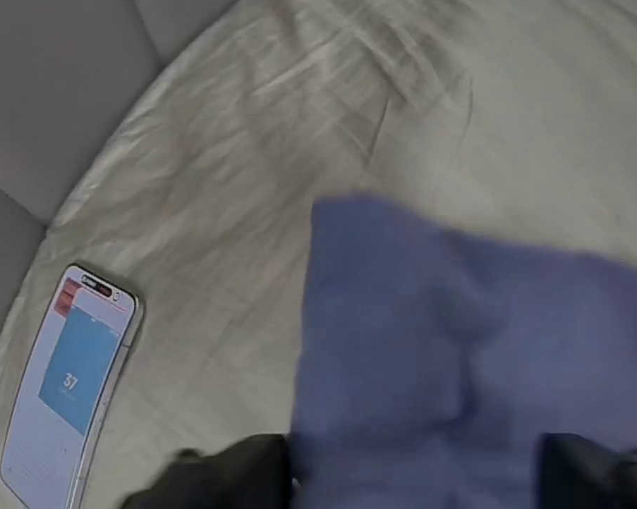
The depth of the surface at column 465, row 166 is 23.3 centimetres.
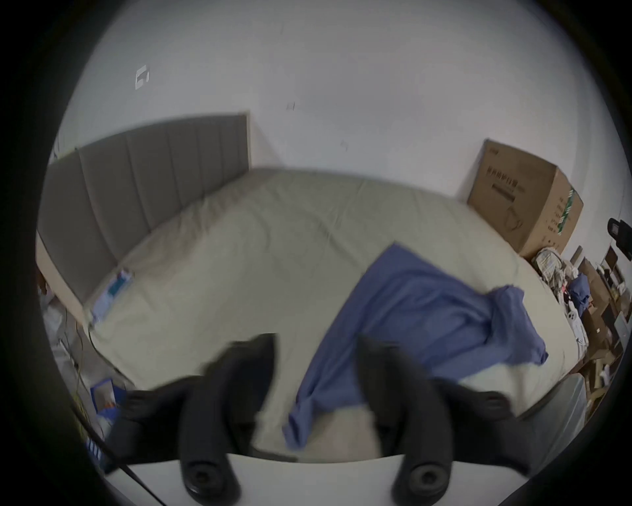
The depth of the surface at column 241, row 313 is 28.2 centimetres.
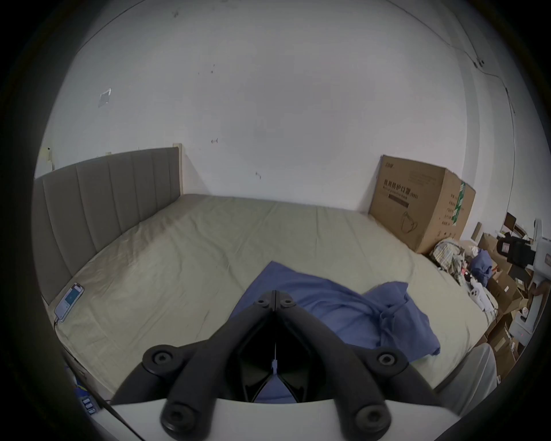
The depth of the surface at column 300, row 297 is 39.5 centimetres.
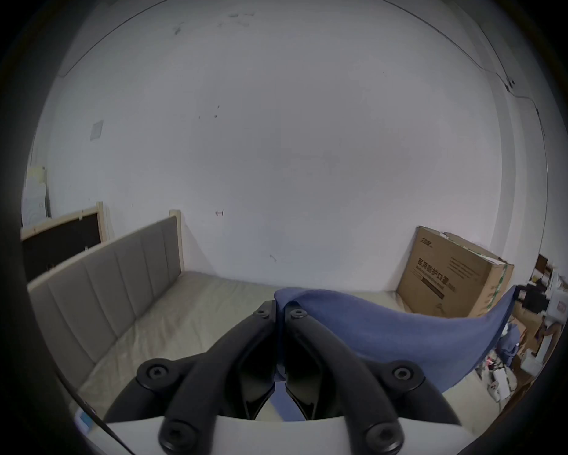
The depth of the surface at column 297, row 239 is 96.6 centimetres.
